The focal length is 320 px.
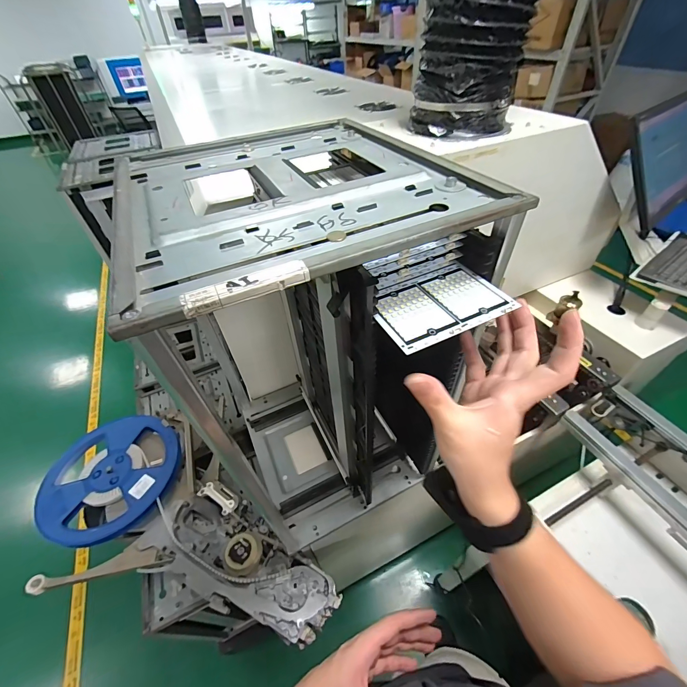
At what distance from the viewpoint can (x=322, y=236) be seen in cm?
25.5

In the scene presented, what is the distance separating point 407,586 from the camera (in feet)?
4.001

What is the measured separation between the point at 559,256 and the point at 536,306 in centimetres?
16.7

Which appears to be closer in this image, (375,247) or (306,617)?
(375,247)

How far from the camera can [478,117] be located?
63.8cm

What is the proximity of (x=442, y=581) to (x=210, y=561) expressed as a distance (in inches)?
37.60

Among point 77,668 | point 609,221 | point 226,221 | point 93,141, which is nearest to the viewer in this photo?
point 226,221

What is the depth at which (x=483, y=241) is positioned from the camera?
11.26 inches

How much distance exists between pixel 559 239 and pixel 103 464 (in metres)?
1.417

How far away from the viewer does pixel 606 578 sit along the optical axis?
0.660 m

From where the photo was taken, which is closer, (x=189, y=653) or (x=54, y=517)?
(x=54, y=517)

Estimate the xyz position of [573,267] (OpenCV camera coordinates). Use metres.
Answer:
(0.757, -0.249, 1.058)

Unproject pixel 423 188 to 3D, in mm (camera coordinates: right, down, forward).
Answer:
(75, -147, 305)

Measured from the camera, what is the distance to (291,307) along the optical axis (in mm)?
546

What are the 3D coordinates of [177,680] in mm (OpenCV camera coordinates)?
(-556, 1131, 1081)

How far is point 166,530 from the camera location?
2.317 ft

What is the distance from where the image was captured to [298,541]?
0.577 meters

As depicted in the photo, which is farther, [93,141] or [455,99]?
[93,141]

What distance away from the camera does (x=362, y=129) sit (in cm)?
44.0

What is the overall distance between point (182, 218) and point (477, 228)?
260 mm

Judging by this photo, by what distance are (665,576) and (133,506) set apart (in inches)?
45.13

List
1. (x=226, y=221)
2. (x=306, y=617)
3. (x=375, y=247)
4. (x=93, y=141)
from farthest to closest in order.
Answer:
1. (x=93, y=141)
2. (x=306, y=617)
3. (x=226, y=221)
4. (x=375, y=247)

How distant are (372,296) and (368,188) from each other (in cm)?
12.0
